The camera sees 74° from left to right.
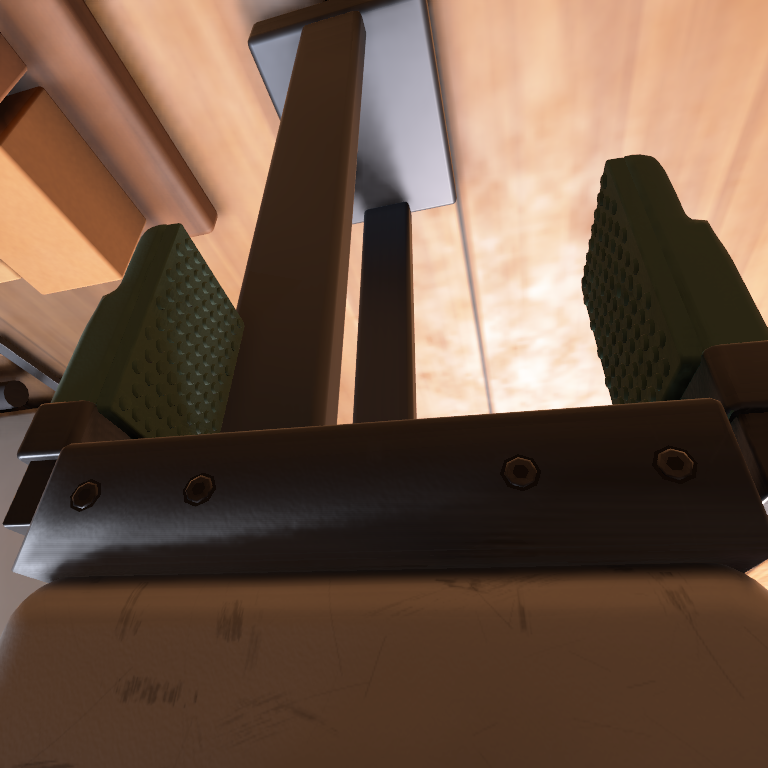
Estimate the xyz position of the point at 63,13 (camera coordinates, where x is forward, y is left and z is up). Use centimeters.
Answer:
(32.0, 20.3, 23.5)

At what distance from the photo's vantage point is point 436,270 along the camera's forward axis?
1.761 feet

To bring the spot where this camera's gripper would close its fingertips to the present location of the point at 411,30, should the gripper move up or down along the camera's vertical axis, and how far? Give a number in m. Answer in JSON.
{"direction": "up", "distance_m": 0.195}

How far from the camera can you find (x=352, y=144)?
241 mm

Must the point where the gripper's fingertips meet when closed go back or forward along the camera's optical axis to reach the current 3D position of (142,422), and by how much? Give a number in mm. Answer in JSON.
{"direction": "back", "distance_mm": 28}

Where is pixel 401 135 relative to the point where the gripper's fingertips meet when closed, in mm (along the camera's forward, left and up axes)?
(255, -11, 156)

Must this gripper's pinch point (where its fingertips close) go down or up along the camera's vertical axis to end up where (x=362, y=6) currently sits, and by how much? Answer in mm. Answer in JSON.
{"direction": "up", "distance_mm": 204}

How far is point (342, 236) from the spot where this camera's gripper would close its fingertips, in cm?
8.1

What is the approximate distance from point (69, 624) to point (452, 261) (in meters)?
0.502

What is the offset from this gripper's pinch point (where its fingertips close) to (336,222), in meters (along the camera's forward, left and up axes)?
(0.074, 0.021, 0.032)

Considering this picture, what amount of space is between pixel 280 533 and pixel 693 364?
0.065 metres

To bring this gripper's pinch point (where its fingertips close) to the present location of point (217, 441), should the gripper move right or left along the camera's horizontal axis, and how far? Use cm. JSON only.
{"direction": "left", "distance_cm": 2.6}

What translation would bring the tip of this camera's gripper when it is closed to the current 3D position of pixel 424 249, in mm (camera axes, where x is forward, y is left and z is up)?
(386, -39, 104)

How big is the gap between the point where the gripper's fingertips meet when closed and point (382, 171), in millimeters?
313

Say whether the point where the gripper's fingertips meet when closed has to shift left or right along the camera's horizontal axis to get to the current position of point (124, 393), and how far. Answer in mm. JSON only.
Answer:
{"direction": "left", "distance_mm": 51}

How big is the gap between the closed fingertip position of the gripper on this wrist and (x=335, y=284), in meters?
0.061

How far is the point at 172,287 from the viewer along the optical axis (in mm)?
114

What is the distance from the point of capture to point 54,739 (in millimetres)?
55

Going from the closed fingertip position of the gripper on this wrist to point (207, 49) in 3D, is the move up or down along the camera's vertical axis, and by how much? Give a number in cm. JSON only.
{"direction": "up", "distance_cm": 20.8}
